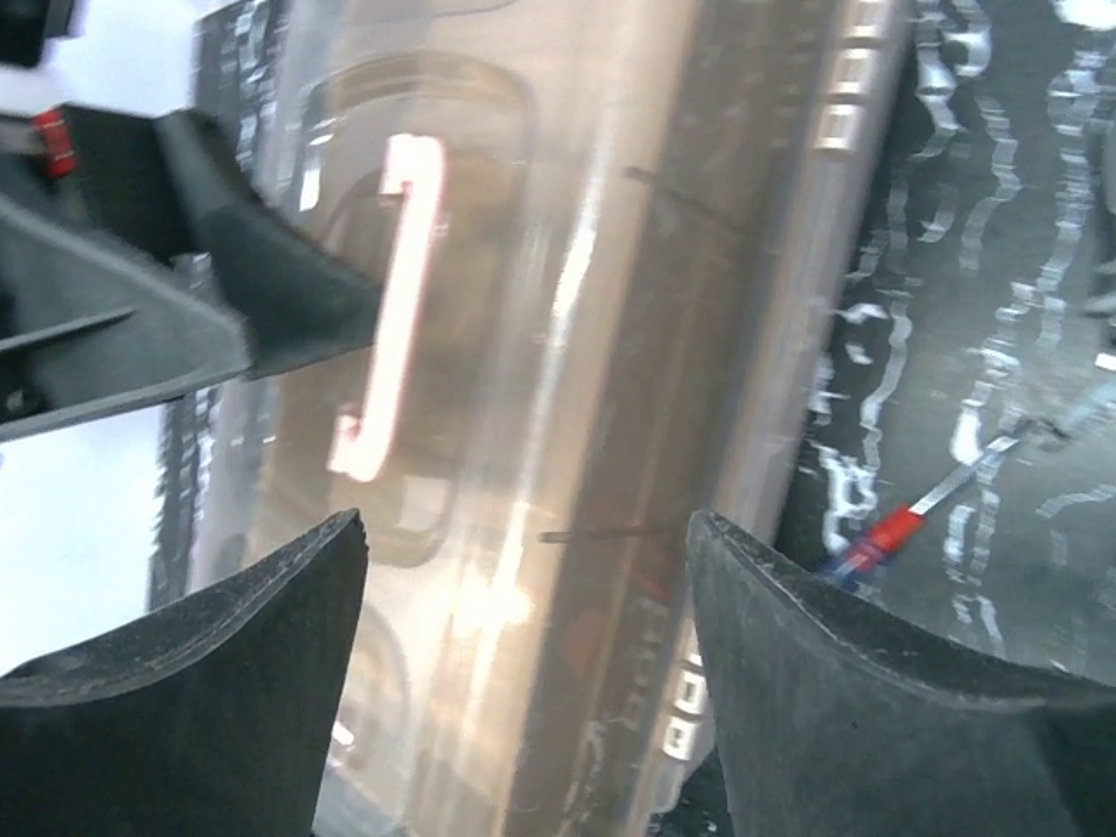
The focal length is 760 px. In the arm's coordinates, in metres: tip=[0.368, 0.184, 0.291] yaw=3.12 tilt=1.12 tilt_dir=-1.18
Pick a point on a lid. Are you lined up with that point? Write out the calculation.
Lid: pixel (562, 349)
Where the gripper would land if lowered straight down: (876, 504)
Offset right in the picture ≈ -0.038 m
Offset up in the picture ≈ 0.050 m
Picture right, in the arm's axes = (cos(yaw), sin(yaw)) = (cos(3.12), sin(3.12)) = (-1.000, 0.022)
Picture up, in the arm's axes = (-sin(yaw), cos(yaw)) = (-0.022, -1.000)
Move = offset right × picture right + offset up × picture up = -0.038 × (-1.000, 0.022) + 0.050 × (-0.022, -1.000) = (0.037, -0.051) m
Goal = tip + move = (0.368, 0.184) + (0.037, -0.051) = (0.405, 0.133) m
Distance to move = √(0.037² + (-0.051)²) = 0.063 m
Lined up (within 0.02 m)? 0.063 ≥ 0.02, so no
